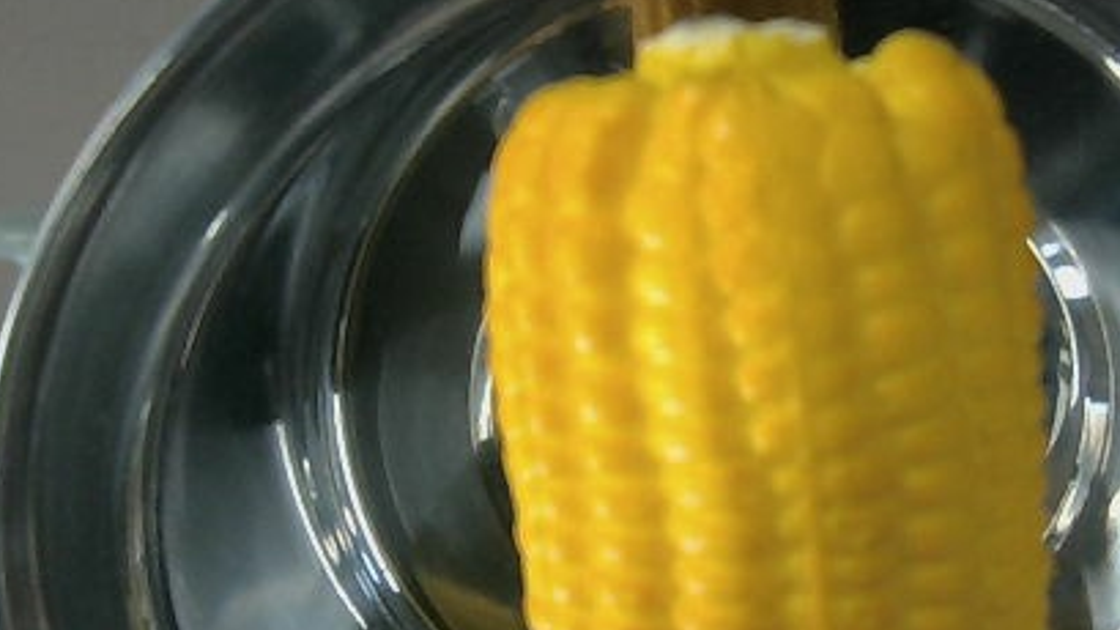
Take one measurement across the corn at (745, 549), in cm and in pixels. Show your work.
Actual span ≈ 5.1 cm
Endpoints: (520, 557), (1038, 540)
Apparent span = √((1038 - 520)² + (557 - 540)²) = 518 px
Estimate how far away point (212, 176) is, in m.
0.17
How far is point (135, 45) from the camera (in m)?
0.29
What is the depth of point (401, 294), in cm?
25.4
